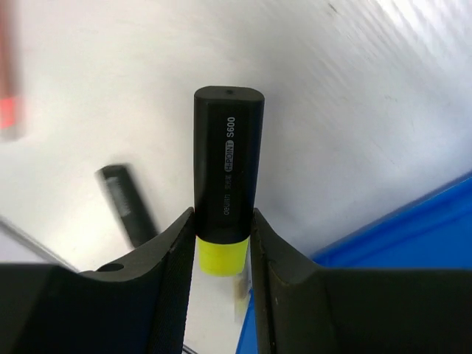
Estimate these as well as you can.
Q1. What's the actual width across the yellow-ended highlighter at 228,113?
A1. 2.7 cm

